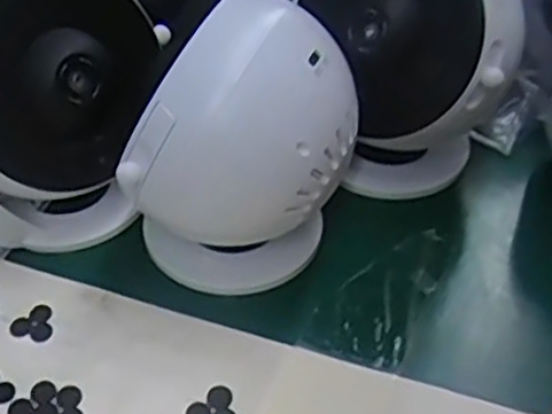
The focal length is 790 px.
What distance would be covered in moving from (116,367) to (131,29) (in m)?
0.152

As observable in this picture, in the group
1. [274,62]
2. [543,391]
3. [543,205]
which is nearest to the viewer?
[274,62]

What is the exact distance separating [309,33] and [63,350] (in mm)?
167

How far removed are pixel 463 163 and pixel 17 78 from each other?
0.754ft

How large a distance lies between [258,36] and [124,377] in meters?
0.149

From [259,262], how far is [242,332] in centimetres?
3.8

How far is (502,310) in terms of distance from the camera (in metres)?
0.361

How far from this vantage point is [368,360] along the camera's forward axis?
33.8cm

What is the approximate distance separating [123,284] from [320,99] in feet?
0.427

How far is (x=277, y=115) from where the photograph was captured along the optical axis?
29.9 centimetres

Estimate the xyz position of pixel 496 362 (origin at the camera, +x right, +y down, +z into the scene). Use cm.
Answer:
(9.2, 6.5, 34.2)

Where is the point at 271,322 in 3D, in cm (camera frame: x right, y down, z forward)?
(-0.2, 5.0, 34.8)

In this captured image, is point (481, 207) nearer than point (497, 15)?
No

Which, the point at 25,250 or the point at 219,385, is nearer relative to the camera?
the point at 219,385

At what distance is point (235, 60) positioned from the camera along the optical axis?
0.299 m

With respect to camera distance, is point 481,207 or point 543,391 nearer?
point 543,391

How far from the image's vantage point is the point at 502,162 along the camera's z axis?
43.2 centimetres

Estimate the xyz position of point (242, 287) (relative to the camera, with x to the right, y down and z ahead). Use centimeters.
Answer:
(-1.5, 3.7, 36.3)

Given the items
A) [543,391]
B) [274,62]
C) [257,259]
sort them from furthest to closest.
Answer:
1. [257,259]
2. [543,391]
3. [274,62]

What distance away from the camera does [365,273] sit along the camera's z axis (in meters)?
0.373

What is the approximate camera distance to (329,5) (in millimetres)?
386

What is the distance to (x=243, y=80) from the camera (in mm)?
300

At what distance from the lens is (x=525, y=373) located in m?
0.339
